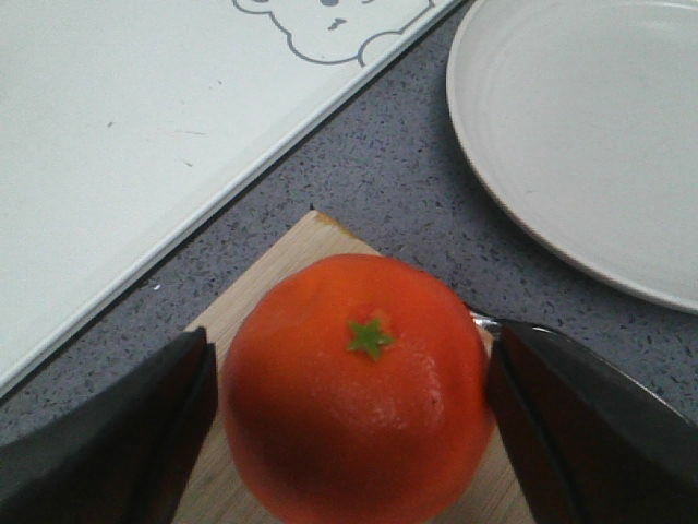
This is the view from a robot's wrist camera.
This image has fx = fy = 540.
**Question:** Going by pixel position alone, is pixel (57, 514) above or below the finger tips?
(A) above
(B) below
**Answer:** B

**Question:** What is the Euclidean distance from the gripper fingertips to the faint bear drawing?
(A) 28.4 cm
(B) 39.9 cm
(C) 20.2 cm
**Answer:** C

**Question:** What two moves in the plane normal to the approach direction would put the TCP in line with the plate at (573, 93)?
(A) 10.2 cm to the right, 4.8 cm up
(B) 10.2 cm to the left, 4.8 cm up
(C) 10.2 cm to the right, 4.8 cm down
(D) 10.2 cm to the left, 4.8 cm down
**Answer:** A

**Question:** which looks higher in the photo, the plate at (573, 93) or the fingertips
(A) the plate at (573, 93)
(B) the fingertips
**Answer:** A

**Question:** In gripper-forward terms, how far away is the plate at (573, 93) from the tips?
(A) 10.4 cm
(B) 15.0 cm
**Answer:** B

